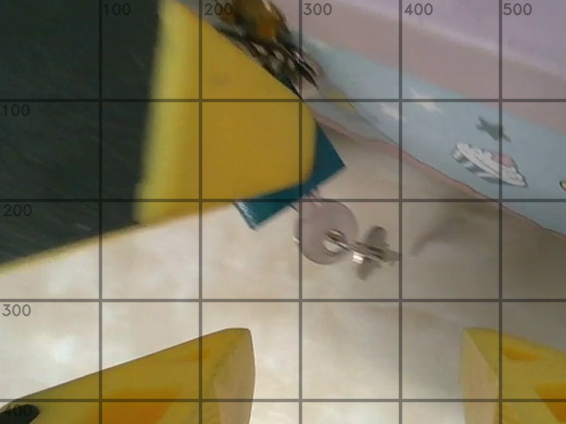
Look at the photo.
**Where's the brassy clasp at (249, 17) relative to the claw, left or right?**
left

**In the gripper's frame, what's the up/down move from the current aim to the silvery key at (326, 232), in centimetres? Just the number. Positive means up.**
1.1

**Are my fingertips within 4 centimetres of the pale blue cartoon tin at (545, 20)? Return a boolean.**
False

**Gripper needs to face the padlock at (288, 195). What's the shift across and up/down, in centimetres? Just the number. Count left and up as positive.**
1.4, 2.2

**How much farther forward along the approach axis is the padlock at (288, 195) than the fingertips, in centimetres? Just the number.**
2.2

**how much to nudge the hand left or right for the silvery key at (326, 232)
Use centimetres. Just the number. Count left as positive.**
0.7

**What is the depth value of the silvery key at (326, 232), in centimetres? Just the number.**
11.0

